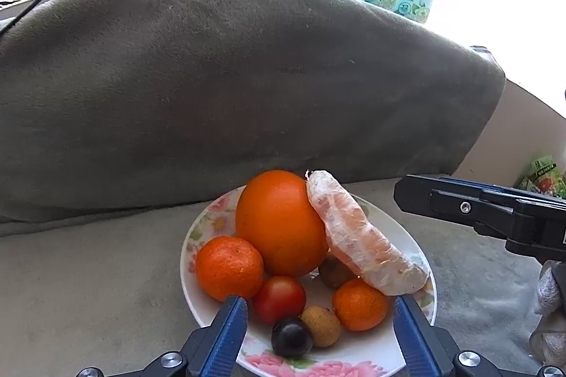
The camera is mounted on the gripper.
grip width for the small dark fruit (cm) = 2.3
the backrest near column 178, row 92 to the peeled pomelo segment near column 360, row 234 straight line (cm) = 15.3
